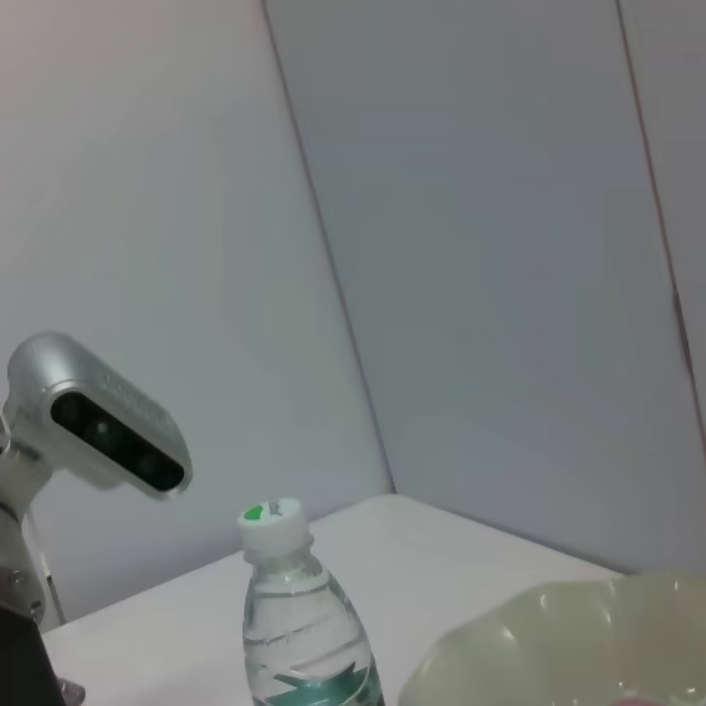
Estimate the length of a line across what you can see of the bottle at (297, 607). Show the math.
Real size ≈ 5.0 cm
Opposite edges: (242, 617), (348, 599)
Size in pixels = sqrt((348 - 242)^2 + (617 - 599)^2) = 108 px
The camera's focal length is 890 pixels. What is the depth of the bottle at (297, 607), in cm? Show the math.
Depth = focal length * real size / size in pixels = 890 * 5.0 / 108 = 41.2 cm
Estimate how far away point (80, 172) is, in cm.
82.2
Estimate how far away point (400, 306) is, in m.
0.797
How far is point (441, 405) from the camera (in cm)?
78.7
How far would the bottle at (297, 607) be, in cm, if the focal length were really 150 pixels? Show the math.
Depth = focal length * real size / size in pixels = 150 * 5.0 / 108 = 6.9 cm
